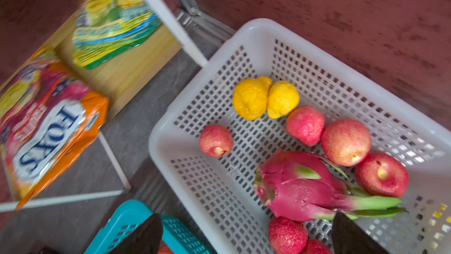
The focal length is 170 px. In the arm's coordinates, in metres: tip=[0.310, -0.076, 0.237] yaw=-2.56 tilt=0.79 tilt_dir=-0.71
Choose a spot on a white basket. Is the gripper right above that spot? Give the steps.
White basket: at (257, 24)
Spot straight below the gripper: (271, 198)
Gap right in the picture: about -0.007 m
Gap up in the picture: about 0.233 m
Picture right, in the arm's axes = (cos(yaw), sin(yaw)) = (cos(-2.56), sin(-2.56)) = (-0.836, -0.549)
Picture up, in the arm's axes = (-sin(yaw), cos(yaw)) = (0.549, -0.836)
Move = gap right * picture right + gap up * picture up = -0.007 * (-0.836, -0.549) + 0.233 * (0.549, -0.836) = (0.134, -0.191) m
Goal = tip + move = (0.310, -0.076) + (0.134, -0.191) = (0.444, -0.267) m
Distance to move = sqrt(0.134^2 + (-0.191)^2) = 0.233 m
Lined up (within 0.02 m)? 0.233 >= 0.02, so no
